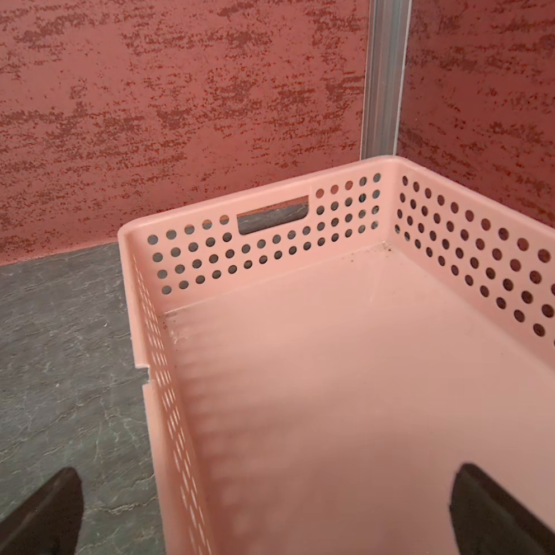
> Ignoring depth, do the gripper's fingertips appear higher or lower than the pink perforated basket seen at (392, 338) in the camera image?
lower
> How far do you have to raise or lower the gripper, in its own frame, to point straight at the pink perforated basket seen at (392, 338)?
3.0 inches down
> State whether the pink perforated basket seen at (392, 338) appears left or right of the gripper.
right
